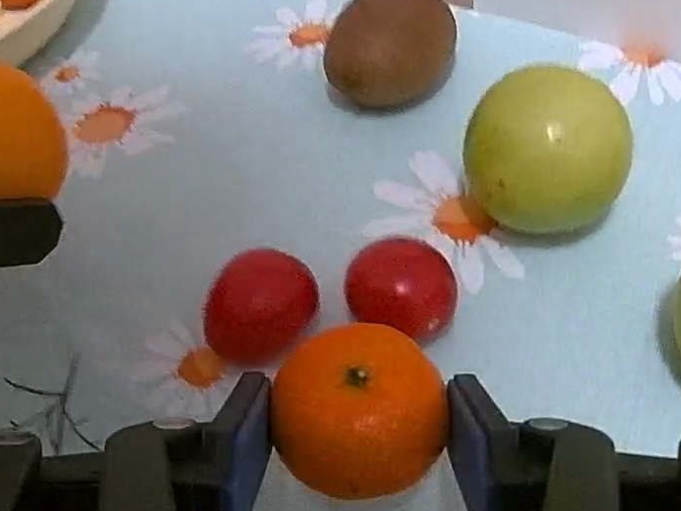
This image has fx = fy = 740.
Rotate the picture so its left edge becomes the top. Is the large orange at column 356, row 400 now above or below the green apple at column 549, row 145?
Above

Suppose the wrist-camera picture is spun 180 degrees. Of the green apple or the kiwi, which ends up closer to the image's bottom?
The kiwi

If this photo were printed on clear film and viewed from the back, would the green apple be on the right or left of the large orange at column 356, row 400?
Left

